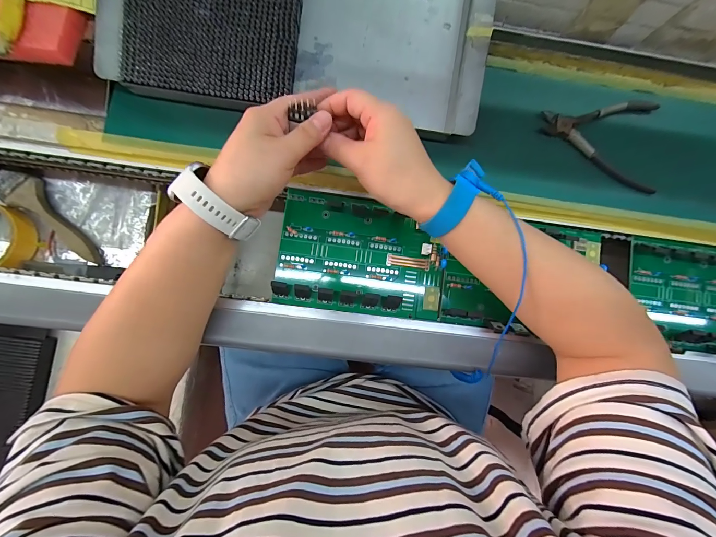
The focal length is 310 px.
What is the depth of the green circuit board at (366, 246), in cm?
33.5
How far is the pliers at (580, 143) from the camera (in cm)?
36.9
